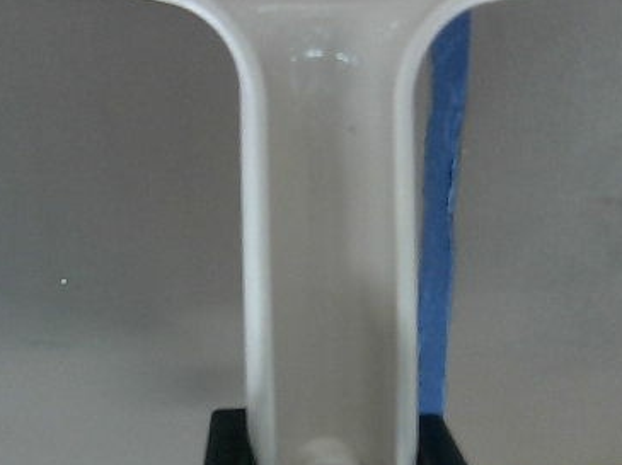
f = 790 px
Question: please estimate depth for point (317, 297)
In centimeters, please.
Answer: 15.3 centimeters, roughly.

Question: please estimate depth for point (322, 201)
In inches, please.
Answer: It's 6.1 inches away.

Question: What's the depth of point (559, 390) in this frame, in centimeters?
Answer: The camera is 23.3 centimeters from point (559, 390).

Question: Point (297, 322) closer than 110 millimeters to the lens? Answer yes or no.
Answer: No

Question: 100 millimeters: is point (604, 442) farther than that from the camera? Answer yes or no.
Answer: Yes

